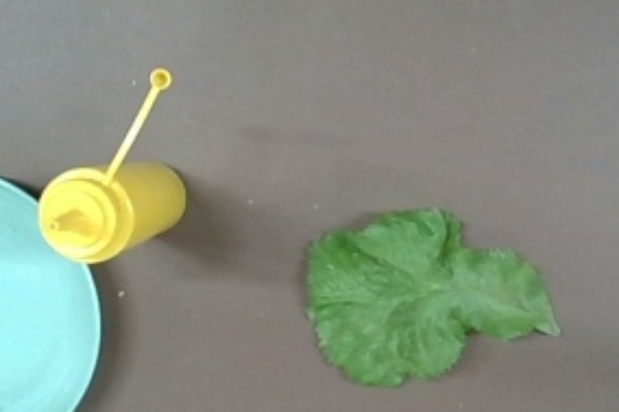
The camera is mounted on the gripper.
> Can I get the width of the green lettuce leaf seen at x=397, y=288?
146mm
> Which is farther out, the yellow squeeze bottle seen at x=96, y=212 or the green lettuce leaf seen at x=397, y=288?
The green lettuce leaf
